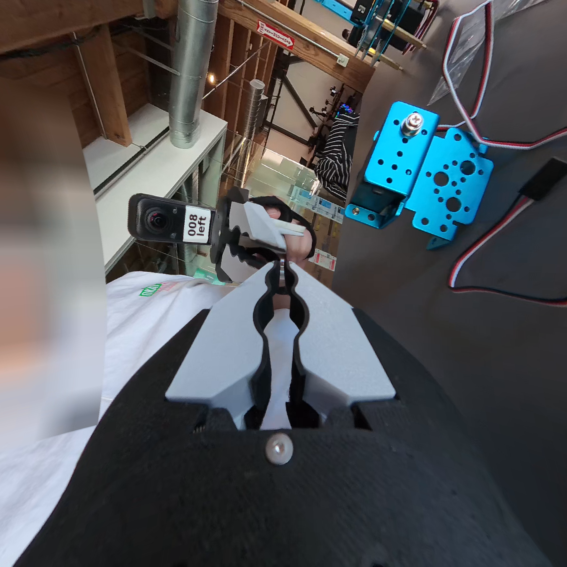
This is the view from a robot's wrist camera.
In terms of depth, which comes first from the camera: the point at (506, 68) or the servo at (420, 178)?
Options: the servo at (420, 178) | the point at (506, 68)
the servo at (420, 178)
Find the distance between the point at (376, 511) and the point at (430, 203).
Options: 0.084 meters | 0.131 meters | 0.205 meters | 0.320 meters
0.131 meters
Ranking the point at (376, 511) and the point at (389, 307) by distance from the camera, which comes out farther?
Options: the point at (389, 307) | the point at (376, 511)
the point at (389, 307)
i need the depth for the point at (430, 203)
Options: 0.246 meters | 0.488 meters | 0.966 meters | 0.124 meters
0.124 meters
